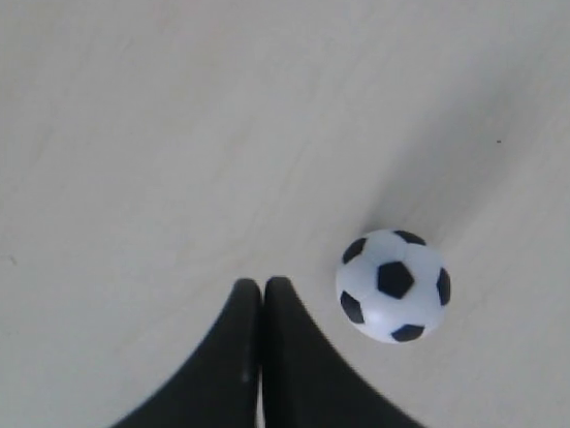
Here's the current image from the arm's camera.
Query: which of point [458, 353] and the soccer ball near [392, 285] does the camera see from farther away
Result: point [458, 353]
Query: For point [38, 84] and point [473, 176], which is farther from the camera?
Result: point [473, 176]
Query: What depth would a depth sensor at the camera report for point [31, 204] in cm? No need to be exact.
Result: 16cm
